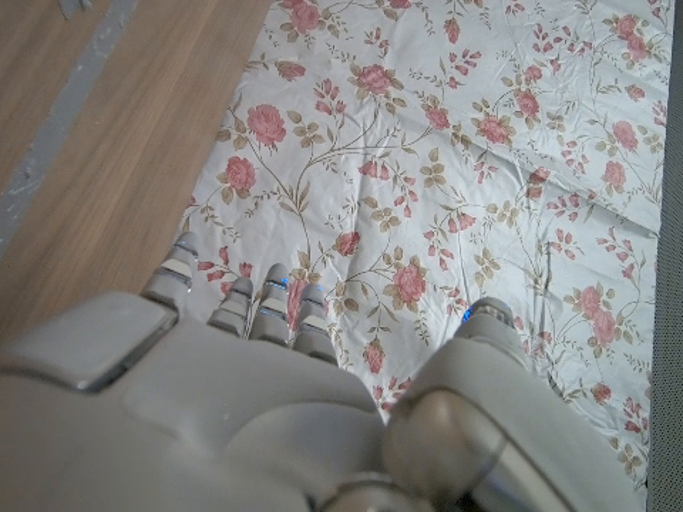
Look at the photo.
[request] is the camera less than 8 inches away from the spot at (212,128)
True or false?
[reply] false
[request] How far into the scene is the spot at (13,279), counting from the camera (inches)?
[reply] The spot at (13,279) lies at roughly 6.2 inches from the camera.
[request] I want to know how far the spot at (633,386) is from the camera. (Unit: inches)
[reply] The spot at (633,386) appears at a camera distance of 24.7 inches.
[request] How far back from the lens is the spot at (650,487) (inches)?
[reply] From where the picture was taken, the spot at (650,487) is about 23.5 inches away.
